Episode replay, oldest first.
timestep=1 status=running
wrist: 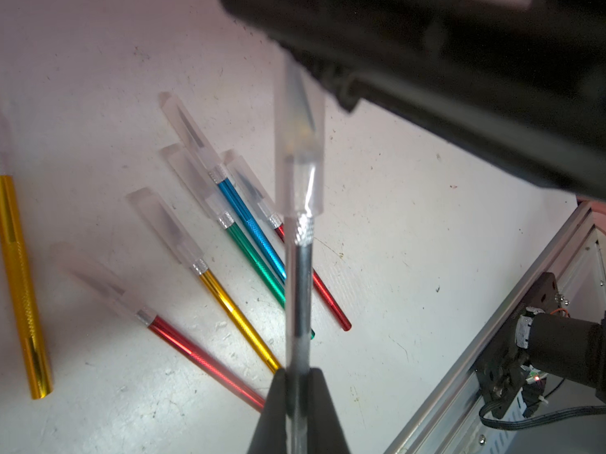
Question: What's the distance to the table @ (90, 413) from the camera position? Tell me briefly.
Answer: 0.130 m from the camera.

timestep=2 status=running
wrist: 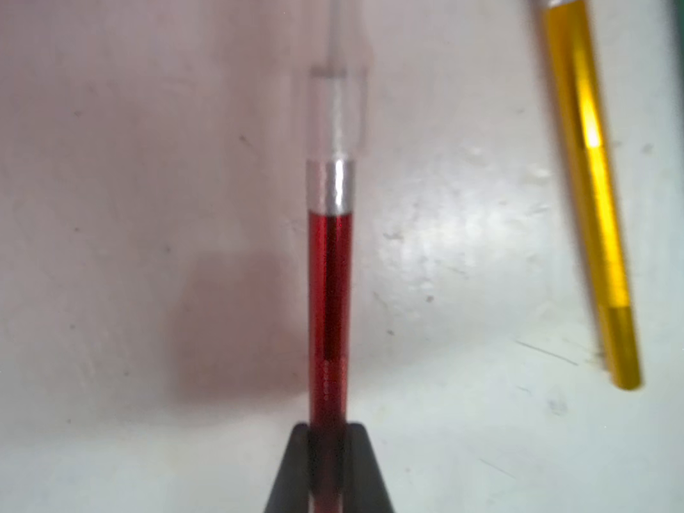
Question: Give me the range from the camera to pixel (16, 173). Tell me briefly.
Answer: Pixel (16, 173) sits about 0.083 m away.

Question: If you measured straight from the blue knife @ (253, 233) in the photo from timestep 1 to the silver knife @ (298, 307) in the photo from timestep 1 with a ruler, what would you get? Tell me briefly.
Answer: Roughly 0.099 m in a straight line.

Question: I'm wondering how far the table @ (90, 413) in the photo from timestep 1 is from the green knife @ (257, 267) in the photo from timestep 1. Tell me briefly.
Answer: They're about 0.106 m apart.

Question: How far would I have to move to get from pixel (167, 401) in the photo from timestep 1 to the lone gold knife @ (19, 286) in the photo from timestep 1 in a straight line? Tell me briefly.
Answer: It's about 0.088 m.

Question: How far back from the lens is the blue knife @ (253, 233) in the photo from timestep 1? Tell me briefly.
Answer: About 0.171 m.

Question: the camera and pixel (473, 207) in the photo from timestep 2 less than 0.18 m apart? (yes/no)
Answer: Yes

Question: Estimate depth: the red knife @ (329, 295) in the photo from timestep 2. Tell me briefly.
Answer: That's 0.086 m.

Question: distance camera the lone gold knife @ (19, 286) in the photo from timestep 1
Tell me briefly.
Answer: Approximately 0.117 m.

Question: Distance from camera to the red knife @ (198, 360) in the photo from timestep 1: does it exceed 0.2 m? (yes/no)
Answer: No

